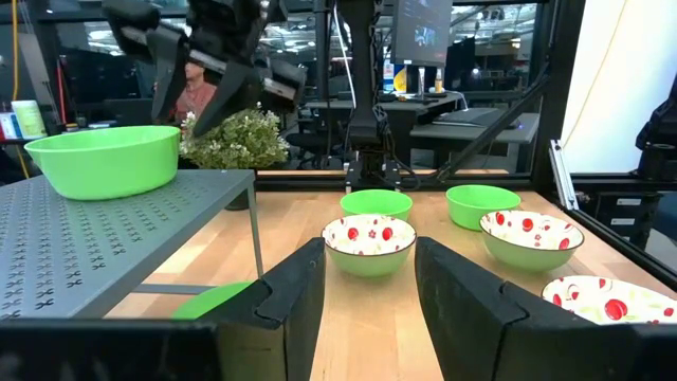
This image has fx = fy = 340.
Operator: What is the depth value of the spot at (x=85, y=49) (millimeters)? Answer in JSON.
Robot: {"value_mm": 3027}
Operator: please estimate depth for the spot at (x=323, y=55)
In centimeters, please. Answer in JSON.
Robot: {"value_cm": 135.6}
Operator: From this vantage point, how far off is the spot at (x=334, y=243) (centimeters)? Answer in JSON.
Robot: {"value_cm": 46.4}
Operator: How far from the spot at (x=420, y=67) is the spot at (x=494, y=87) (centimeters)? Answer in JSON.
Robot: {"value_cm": 219.7}
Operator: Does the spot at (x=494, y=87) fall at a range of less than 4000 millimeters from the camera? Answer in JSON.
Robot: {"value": true}
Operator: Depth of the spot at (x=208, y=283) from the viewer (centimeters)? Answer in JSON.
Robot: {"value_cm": 44.2}
